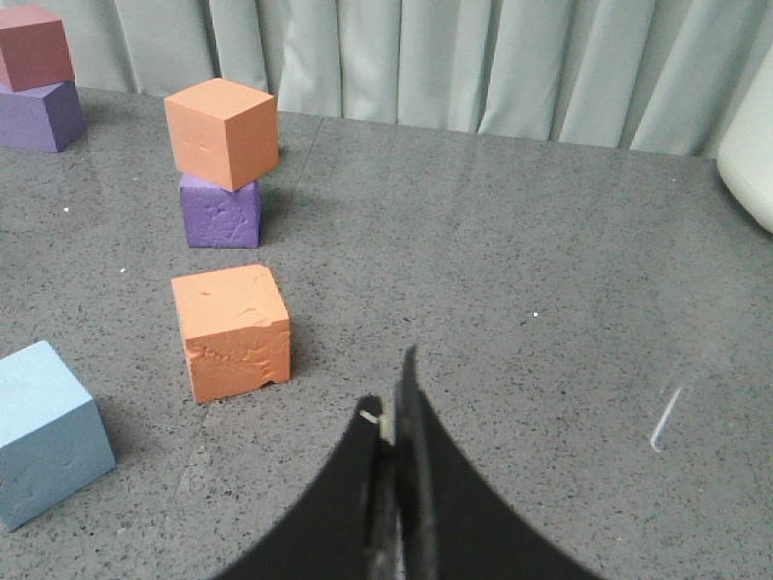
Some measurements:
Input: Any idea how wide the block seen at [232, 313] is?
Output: Roughly 2.5 inches
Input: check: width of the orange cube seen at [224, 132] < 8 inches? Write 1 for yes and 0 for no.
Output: 1
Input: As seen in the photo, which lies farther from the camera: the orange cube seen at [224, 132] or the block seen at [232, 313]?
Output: The orange cube
